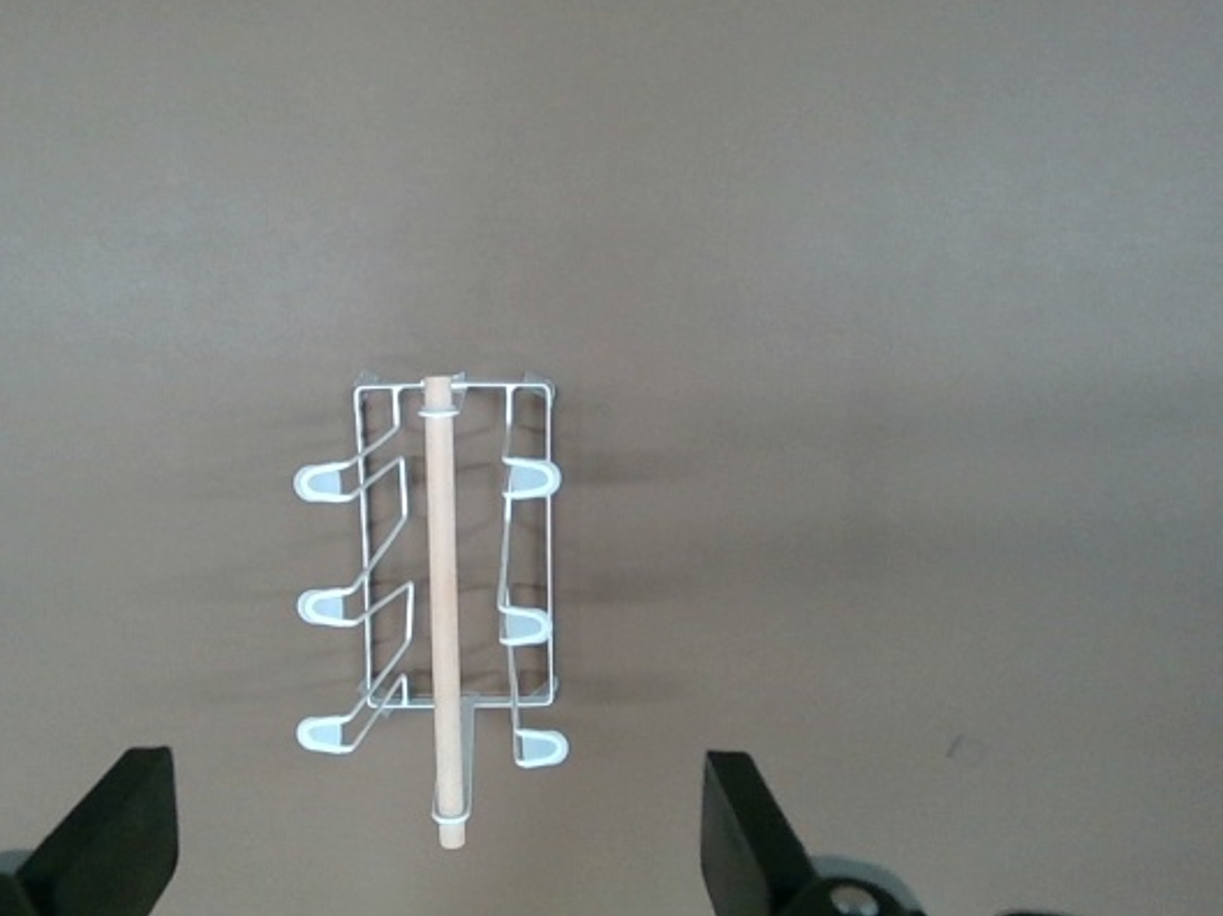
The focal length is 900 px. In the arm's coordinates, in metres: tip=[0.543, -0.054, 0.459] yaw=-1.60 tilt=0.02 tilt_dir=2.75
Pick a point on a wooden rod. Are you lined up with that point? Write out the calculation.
Wooden rod: at (438, 387)
Spot straight below the gripper: (485, 486)
Offset right in the image ≈ -0.018 m
Offset up in the image ≈ 0.072 m
Image right, in the arm's axes = (cos(yaw), sin(yaw)) = (cos(-1.60), sin(-1.60)) = (-0.029, -1.000)
Image up, in the arm's axes = (-sin(yaw), cos(yaw)) = (1.000, -0.029)
Move = offset right × image right + offset up × image up = -0.018 × (-0.029, -1.000) + 0.072 × (1.000, -0.029) = (0.073, 0.016) m
New position = tip + move = (0.543, -0.054) + (0.073, 0.016) = (0.616, -0.038) m
Length of the move = √(0.073² + 0.016²) = 0.075 m
Lined up (within 0.02 m)? 0.075 ≥ 0.02, so no
